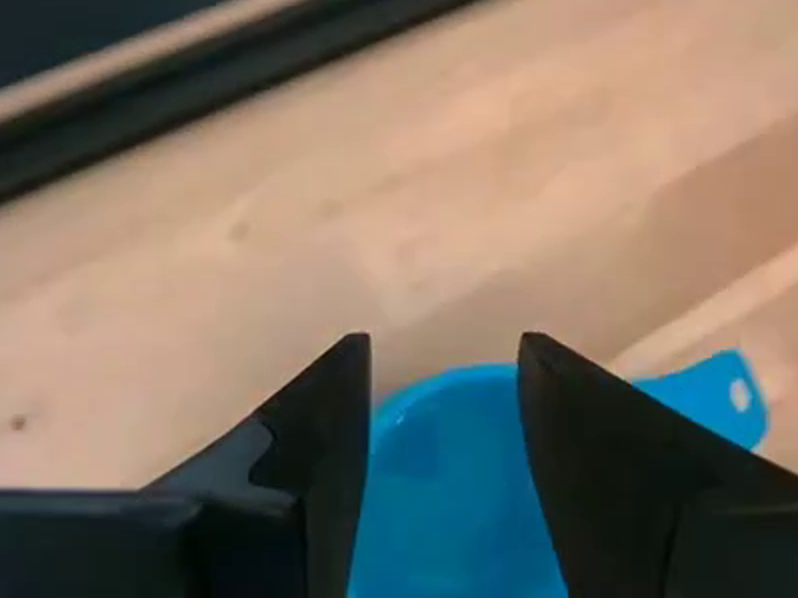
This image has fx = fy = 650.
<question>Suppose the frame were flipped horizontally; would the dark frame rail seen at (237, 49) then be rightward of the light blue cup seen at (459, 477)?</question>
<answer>yes</answer>
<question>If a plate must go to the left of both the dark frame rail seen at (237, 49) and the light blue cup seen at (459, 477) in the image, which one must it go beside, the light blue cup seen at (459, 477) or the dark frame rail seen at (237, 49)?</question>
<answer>the dark frame rail</answer>
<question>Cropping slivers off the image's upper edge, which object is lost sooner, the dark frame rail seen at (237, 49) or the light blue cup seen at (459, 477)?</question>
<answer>the dark frame rail</answer>
